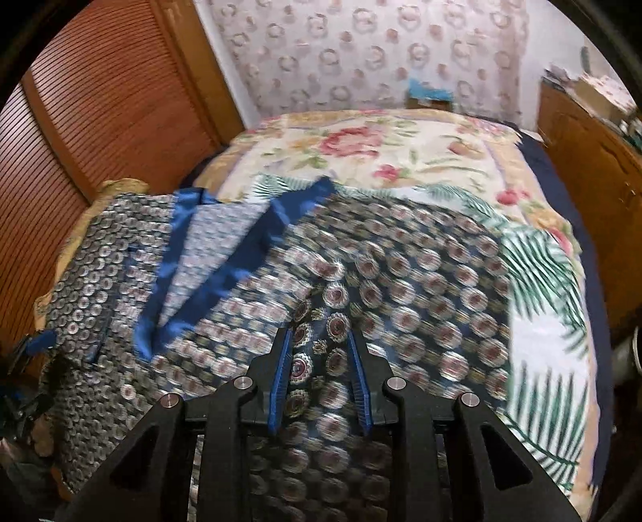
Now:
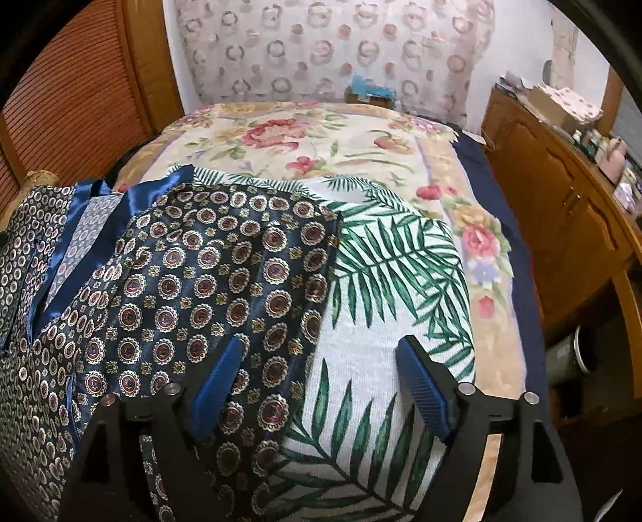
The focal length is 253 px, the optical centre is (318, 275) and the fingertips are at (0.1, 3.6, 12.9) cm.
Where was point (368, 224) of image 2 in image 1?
[510, 237]
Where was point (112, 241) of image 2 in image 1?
[263, 250]
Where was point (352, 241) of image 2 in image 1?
[504, 252]
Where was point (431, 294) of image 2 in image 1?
[561, 293]
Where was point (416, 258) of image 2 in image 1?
[547, 265]
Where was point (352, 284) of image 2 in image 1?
[513, 287]
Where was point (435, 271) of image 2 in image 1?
[559, 275]
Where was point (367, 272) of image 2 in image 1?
[519, 277]
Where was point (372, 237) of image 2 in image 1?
[516, 248]
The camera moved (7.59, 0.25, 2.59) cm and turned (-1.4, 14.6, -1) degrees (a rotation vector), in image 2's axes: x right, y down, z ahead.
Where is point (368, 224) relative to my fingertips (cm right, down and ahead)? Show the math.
In image 1: (510, 237)
Lens distortion: too large to triangulate
Depth ≈ 16.5 cm
Right of the camera = (x − centre x) × depth ÷ focal length = (368 − 318) × 16.5 ÷ 253 = 3.3 cm
Down from the camera = (y − centre y) × depth ÷ focal length = (224 − 275) × 16.5 ÷ 253 = -3.3 cm
From the fingertips = (right, down, depth) − fingertips = (3.3, -3.3, 16.5) − (0.1, 3.6, 12.9) = (3.2, -6.9, 3.6) cm
Between the fingers? no
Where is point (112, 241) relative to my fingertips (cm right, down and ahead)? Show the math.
In image 1: (263, 250)
Lens distortion: too large to triangulate
Depth ≈ 15.7 cm
Right of the camera ≈ -17.3 cm
Down from the camera ≈ -2.8 cm
From the fingertips = (right, down, depth) − fingertips = (-17.3, -2.8, 15.7) − (0.1, 3.6, 12.9) = (-17.4, -6.4, 2.8) cm
Between the fingers? no
